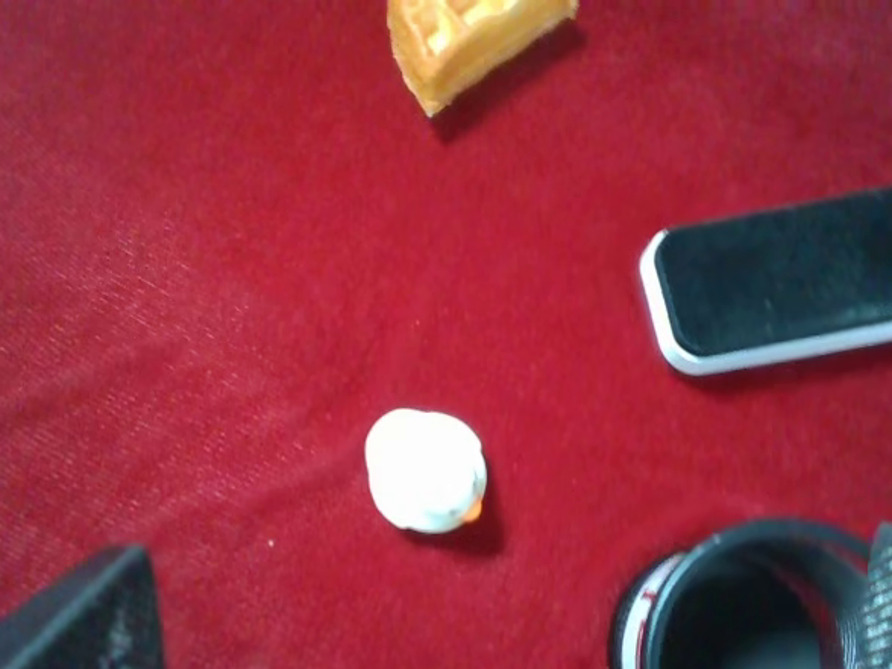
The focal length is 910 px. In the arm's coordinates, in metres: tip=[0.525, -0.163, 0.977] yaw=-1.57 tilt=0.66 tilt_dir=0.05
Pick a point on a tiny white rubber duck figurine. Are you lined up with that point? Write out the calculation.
Tiny white rubber duck figurine: at (424, 455)
Going straight down, the gripper lands at: (510, 610)
Gap right in the picture: about -0.032 m
Gap up in the picture: about 0.057 m
Picture right, in the arm's axes = (cos(yaw), sin(yaw)) = (cos(-1.57), sin(-1.57)) = (0.001, -1.000)
Picture up, in the arm's axes = (-sin(yaw), cos(yaw)) = (1.000, 0.001)
Move = gap right * picture right + gap up * picture up = -0.032 * (0.001, -1.000) + 0.057 * (1.000, 0.001) = (0.057, 0.032) m
New position = tip + move = (0.525, -0.163) + (0.057, 0.032) = (0.582, -0.131) m
Length of the move = sqrt(0.057^2 + 0.032^2) = 0.065 m
Lined up (within 0.02 m)? 0.065 >= 0.02, so no
